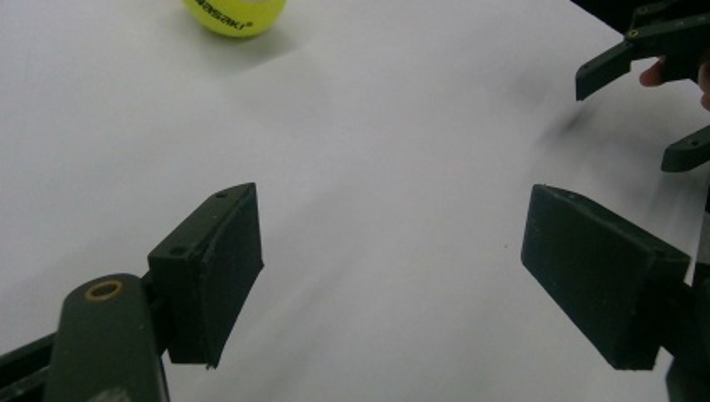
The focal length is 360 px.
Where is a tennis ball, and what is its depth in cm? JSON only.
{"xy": [240, 19], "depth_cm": 21.1}
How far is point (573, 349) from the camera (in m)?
0.190
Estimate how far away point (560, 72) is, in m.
0.329
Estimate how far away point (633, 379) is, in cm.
19.1
